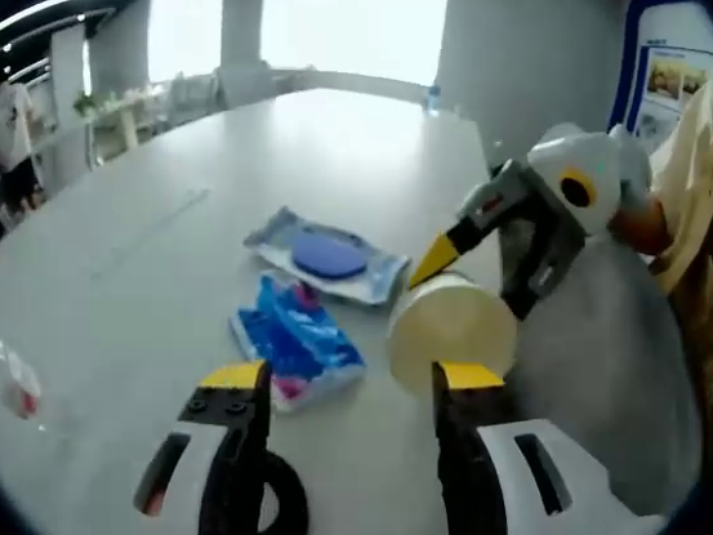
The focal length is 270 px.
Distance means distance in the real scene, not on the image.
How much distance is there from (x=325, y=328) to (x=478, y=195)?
19.7 cm

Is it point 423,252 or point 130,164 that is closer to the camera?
point 423,252

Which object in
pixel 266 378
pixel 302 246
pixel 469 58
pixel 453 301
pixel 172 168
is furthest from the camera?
pixel 469 58

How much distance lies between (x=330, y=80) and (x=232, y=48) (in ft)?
4.233

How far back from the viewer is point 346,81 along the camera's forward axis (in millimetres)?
1934

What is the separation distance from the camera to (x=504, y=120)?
164.7 cm

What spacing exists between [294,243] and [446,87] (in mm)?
2041

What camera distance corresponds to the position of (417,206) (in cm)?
51.9

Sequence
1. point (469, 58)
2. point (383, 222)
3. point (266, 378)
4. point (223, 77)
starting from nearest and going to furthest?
point (266, 378), point (383, 222), point (223, 77), point (469, 58)

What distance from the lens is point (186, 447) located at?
0.165 ft

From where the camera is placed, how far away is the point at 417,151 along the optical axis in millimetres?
780

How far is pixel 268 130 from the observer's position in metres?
0.808

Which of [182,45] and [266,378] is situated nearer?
[266,378]

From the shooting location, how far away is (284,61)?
1.980 m

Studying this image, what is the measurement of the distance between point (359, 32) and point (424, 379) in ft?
8.166

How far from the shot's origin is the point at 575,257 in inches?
6.34

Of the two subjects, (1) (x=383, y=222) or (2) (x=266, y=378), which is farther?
(1) (x=383, y=222)

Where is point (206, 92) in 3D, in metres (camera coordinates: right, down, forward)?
(-1.393, -1.608, 1.874)

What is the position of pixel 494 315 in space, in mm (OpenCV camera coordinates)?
(68, 24, 122)

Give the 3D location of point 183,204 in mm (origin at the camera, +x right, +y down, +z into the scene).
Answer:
(-336, -118, 445)

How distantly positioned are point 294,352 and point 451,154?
0.823 meters

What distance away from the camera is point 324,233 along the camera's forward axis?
0.408m

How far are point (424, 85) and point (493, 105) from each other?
1.861 ft
